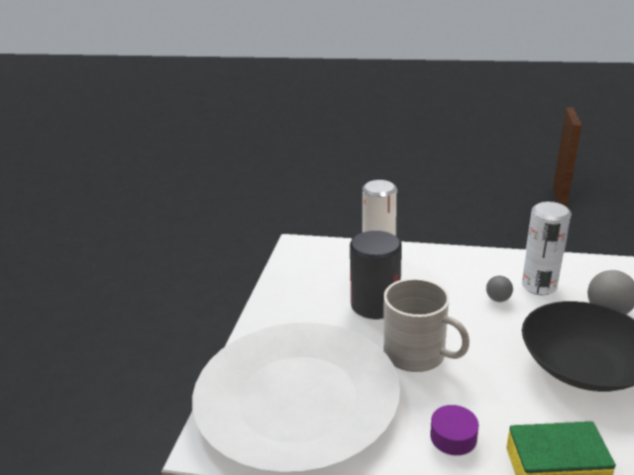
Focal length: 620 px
Can you tell how far the can at (545, 247) is from the camera?
a) 37.3 centimeters b) 24.4 centimeters c) 86.9 centimeters d) 56.9 centimeters
Answer: c
Please report the distance between the lens and the plate at (295, 397).
a) 151.2 centimeters b) 37.4 centimeters c) 75.2 centimeters d) 18.6 centimeters
Answer: c
Checking: how far is the sponge at (559, 449) from my camera right now?
a) 97.6 centimeters b) 62.4 centimeters
Answer: b
The can at (545, 247) from the plate at (295, 397), distance?
a) 41.2 centimeters b) 72.7 centimeters
Answer: a
I want to know how far the ball at (613, 290) is from the camera.
a) 53.2 centimeters b) 82.4 centimeters c) 127.7 centimeters
Answer: b
